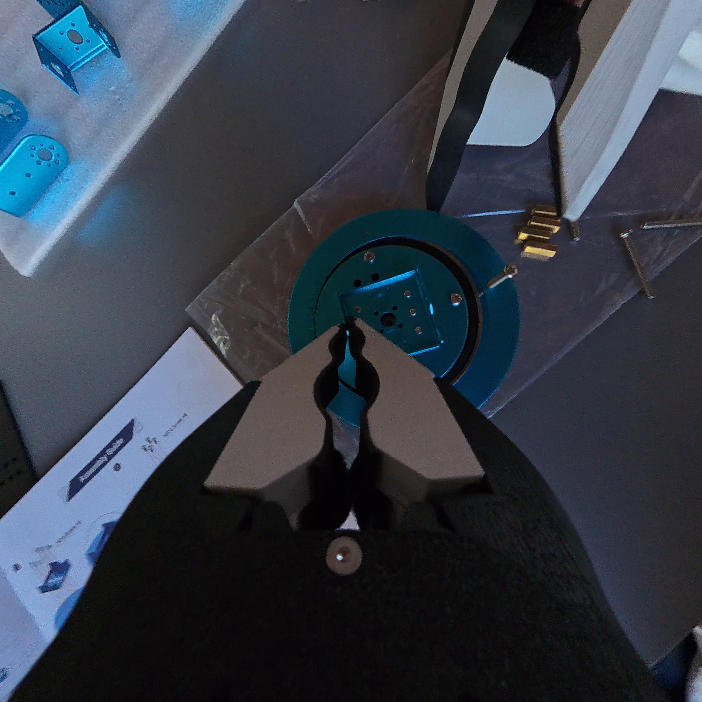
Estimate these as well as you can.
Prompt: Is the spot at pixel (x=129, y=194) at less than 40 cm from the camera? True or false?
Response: True.

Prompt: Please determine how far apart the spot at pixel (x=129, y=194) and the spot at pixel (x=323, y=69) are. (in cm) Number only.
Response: 15.9

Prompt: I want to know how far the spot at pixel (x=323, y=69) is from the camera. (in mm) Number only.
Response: 193

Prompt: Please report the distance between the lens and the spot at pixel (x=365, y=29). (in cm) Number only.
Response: 19.0

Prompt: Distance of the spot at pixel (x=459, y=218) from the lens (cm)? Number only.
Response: 17.3

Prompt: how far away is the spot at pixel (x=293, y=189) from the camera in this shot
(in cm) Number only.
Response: 19.1

